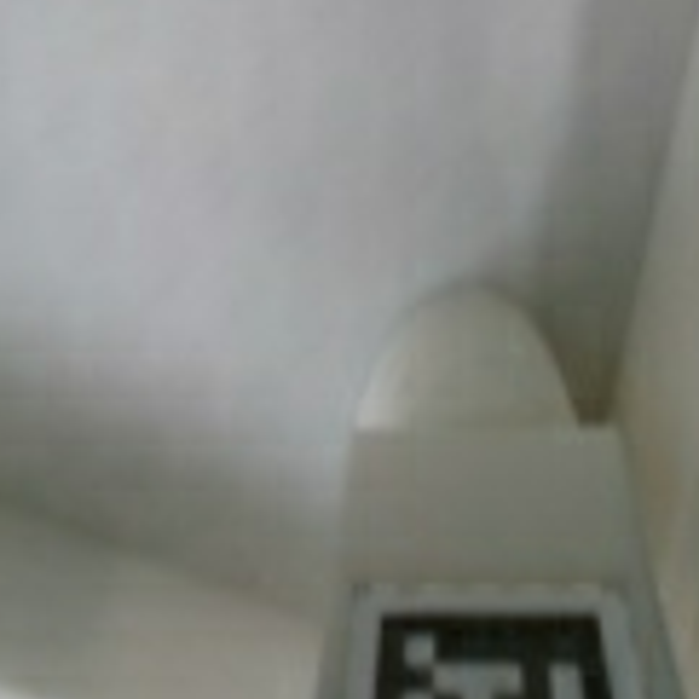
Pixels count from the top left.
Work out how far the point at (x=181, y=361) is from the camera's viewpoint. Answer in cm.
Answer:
12.9 cm
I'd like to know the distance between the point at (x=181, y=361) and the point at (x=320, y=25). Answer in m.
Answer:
0.033 m
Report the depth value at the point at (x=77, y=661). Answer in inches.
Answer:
5.0 in
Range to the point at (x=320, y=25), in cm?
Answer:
12.0 cm
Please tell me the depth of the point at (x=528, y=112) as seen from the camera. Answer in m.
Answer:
0.122 m
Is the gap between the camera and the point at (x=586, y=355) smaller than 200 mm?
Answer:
Yes
